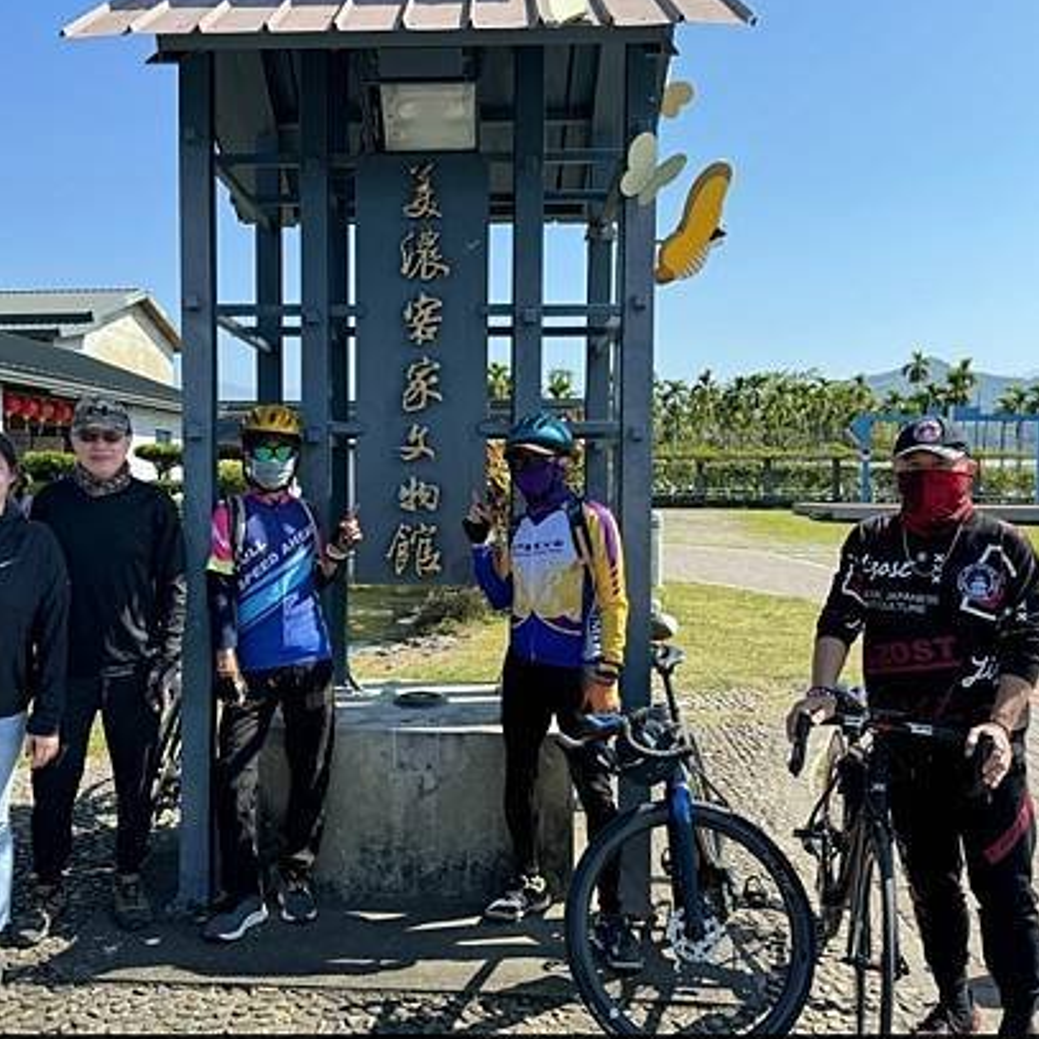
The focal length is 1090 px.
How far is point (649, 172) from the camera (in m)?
4.059
